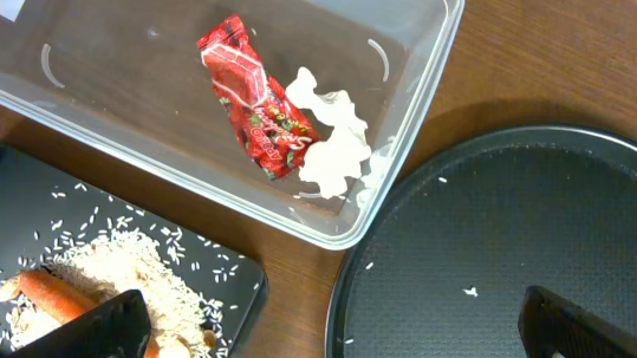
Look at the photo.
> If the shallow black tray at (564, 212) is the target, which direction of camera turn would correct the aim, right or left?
right
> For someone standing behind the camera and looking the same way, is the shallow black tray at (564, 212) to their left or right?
right
